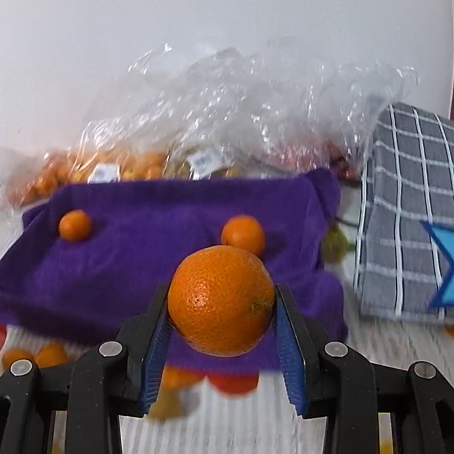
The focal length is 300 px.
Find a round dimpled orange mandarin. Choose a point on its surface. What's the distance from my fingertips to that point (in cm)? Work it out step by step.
Where the fingertips would meet: at (225, 297), depth ≈ 12.9 cm
Round dimpled orange mandarin: at (222, 302), depth ≈ 9.4 cm
Forward = object depth - fingertip depth = 9.4 - 12.9 = -3.5 cm
Right of the fingertips ≈ -0.1 cm
Down from the fingertips ≈ -0.9 cm
Total distance = √(forward² + right² + down²) = √((-3.5)² + (-0.1)² + (-0.9)²) = 3.6 cm
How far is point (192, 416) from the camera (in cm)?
17.3
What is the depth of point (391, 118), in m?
0.347
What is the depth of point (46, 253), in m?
0.324
